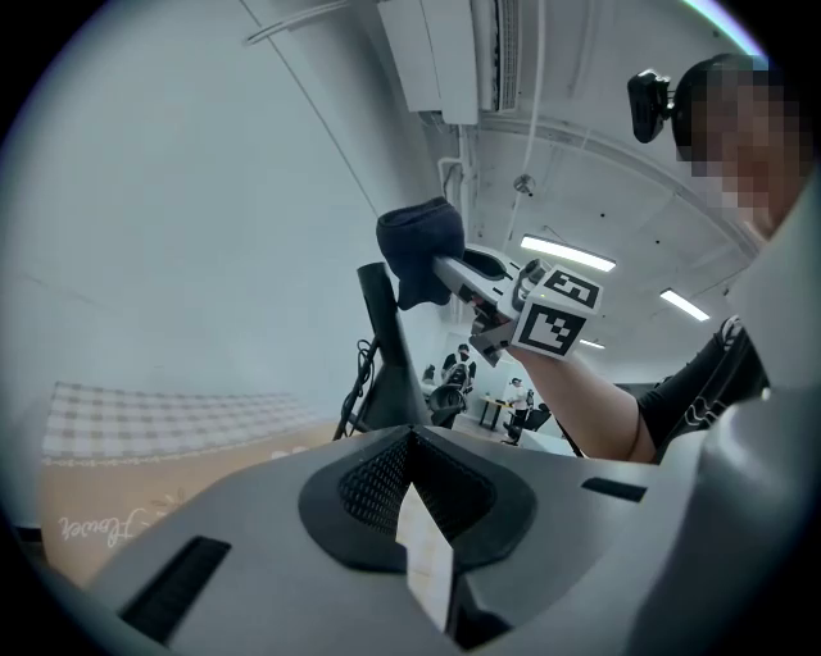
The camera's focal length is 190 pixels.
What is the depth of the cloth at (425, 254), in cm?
22.9
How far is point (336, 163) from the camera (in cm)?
89.0
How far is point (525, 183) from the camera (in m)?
1.309
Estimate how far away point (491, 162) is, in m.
1.861
